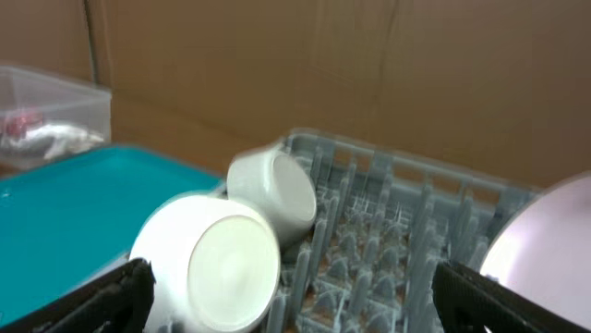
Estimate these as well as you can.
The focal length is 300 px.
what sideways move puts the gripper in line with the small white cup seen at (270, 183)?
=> Probably 2.4 cm to the left.
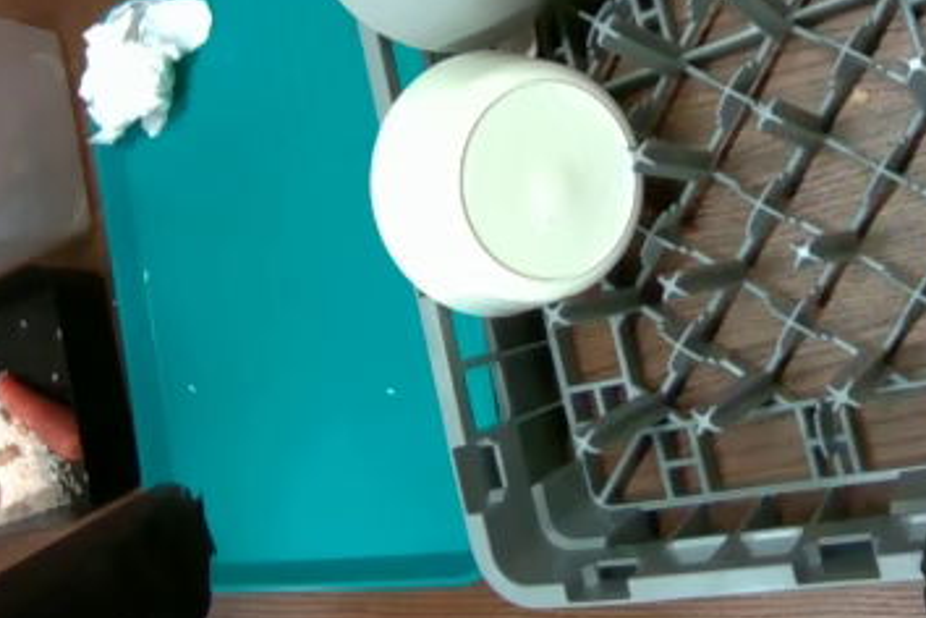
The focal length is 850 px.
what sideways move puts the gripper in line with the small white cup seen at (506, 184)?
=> Probably 2.5 cm to the left.
